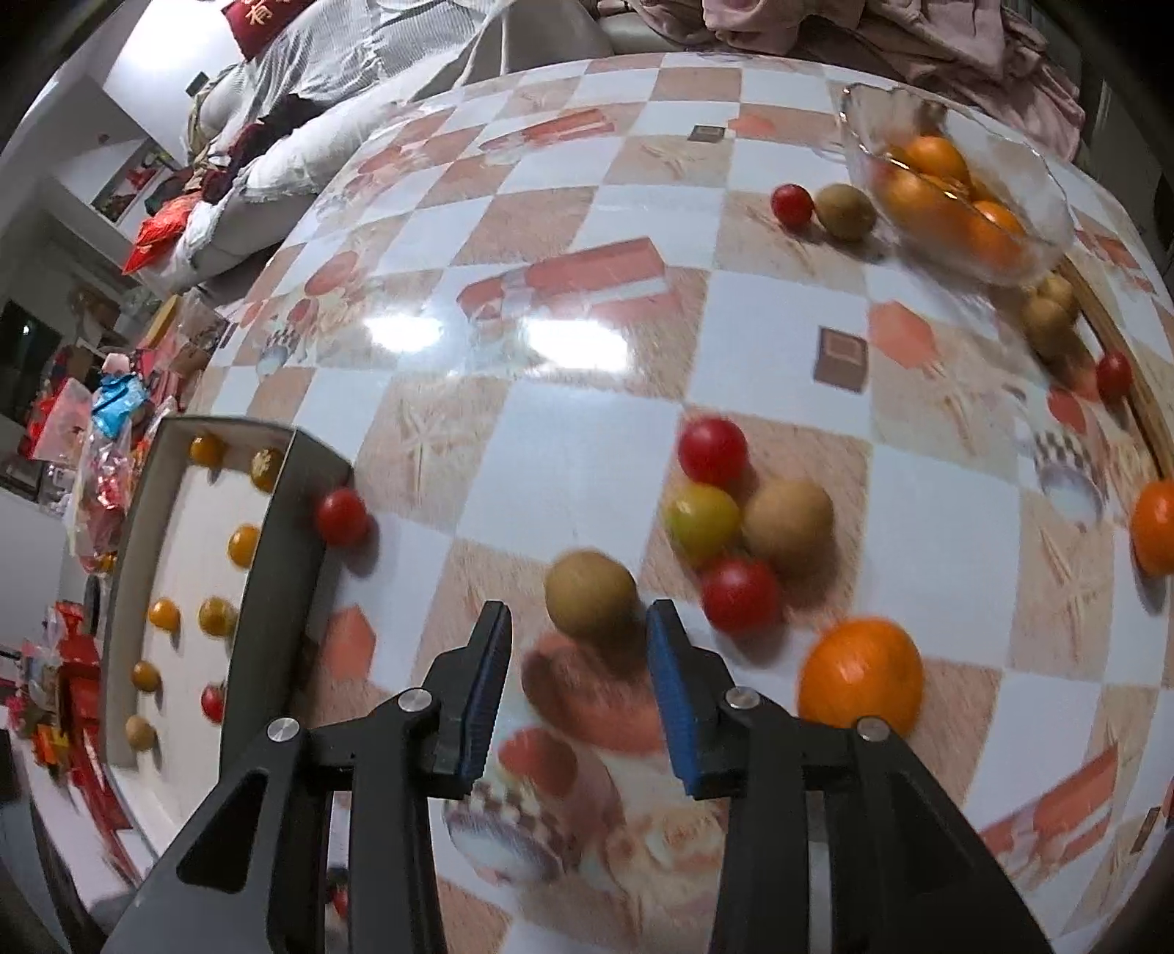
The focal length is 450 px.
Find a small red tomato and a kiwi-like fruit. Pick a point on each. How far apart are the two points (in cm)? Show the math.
Small red tomato: at (711, 448), depth ≈ 12.3 cm
Kiwi-like fruit: at (845, 210), depth ≈ 13.2 cm
Offset in the image plane ≈ 12.7 cm
Depth offset = 13.2 − 12.3 = 0.9 cm
Total distance = √(offset in the image plane² + depth offset²) = √(12.7² + 0.9²) = 12.7 cm
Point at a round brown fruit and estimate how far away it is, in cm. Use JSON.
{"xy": [789, 521], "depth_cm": 10.7}
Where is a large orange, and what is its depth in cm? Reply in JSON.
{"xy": [862, 671], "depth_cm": 8.3}
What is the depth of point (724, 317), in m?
0.15
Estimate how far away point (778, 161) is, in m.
0.17
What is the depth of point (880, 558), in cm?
11.4
